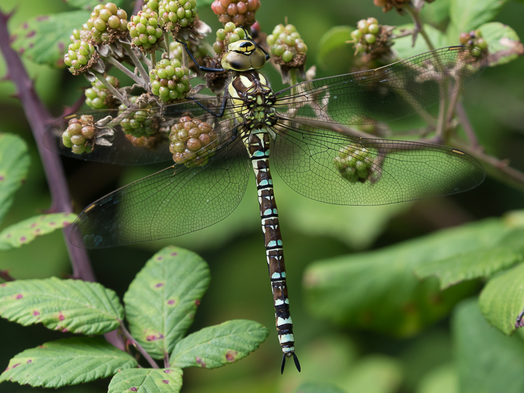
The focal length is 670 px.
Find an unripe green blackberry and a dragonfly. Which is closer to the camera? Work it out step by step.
Unripe green blackberry: at (191, 141), depth ≈ 13.9 cm
Dragonfly: at (293, 150), depth ≈ 16.3 cm
Comparison: 13.9 < 16.3
Answer: unripe green blackberry
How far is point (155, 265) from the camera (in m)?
0.141
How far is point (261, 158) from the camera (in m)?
0.161
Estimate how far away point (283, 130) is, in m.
0.162
